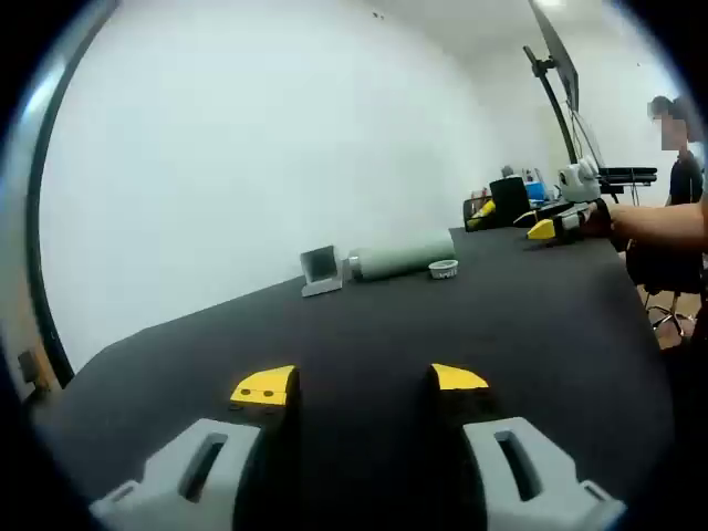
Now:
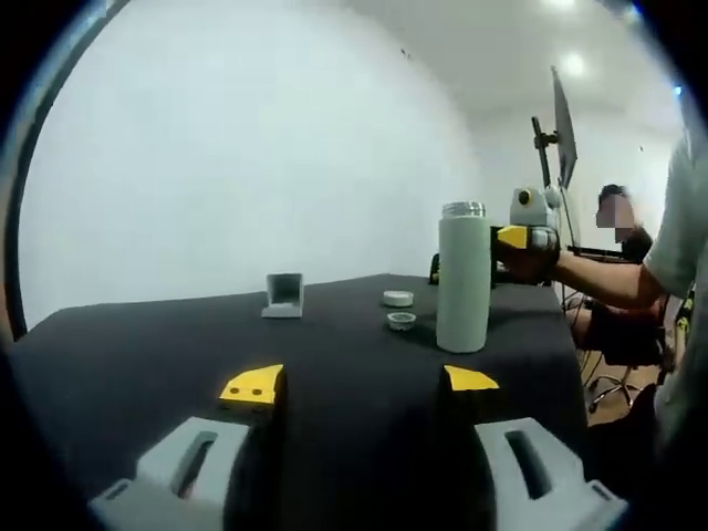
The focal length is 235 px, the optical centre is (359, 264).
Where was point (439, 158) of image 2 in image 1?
[444, 106]
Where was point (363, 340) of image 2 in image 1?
[410, 294]
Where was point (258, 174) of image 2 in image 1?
[266, 162]
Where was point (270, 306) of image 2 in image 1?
[309, 285]
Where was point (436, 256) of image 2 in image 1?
[467, 202]
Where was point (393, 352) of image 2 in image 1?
[443, 300]
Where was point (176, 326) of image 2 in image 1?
[217, 328]
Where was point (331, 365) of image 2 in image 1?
[380, 326]
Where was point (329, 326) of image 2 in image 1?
[372, 289]
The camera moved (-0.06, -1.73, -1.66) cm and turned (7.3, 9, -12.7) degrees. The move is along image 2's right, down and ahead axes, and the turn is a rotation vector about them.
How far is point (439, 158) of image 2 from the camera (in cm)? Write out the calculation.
Same point in image 1: (444, 106)
Lens distortion: too large to triangulate
Depth ≈ 138.9 cm
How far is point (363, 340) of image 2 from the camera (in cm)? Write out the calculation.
Same point in image 1: (410, 294)
Lens distortion: small
Without the rotation = (410, 294) rotated by (-7.3, -9, 12.7) degrees = (362, 331)
Disparity in y = 331 − 340 = -9 px, too small to triangulate
Depth ≈ 27.9 cm
